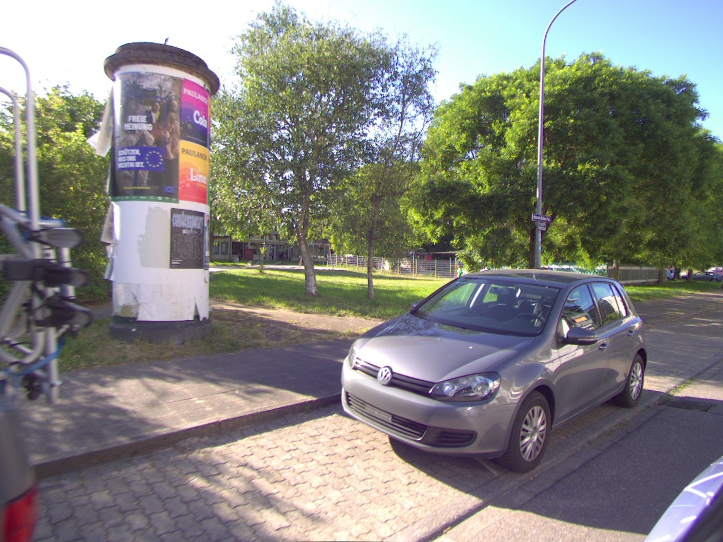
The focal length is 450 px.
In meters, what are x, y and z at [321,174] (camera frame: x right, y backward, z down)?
(-0.99, -11.03, -2.29)

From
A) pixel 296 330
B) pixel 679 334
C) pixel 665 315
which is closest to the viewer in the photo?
pixel 296 330

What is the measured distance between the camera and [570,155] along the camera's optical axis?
14.0 metres

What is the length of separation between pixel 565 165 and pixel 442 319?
1157cm

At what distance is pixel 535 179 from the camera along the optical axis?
45.7 ft

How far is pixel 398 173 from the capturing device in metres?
14.0

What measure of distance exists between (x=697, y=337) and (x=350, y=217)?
331 inches

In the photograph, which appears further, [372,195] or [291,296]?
[372,195]

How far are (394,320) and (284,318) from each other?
4.84 m

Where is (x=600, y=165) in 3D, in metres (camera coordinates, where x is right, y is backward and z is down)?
(6.88, -13.23, -2.93)

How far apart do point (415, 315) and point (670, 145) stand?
13689 mm

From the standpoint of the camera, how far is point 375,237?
14158 millimetres

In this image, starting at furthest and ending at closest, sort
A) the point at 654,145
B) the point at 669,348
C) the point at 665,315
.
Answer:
the point at 654,145, the point at 665,315, the point at 669,348

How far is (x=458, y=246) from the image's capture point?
16736 millimetres

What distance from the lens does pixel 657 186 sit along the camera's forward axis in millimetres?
14511

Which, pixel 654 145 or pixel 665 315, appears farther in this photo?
pixel 654 145

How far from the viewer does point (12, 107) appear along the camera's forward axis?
2.28m

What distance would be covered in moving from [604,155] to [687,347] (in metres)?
6.28

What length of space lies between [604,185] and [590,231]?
1.62 m

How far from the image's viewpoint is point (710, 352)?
8.65 metres

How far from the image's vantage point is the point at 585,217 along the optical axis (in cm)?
1447

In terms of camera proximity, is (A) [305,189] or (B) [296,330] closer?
(B) [296,330]

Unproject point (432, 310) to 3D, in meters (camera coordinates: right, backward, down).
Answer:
(0.76, -4.88, 0.42)
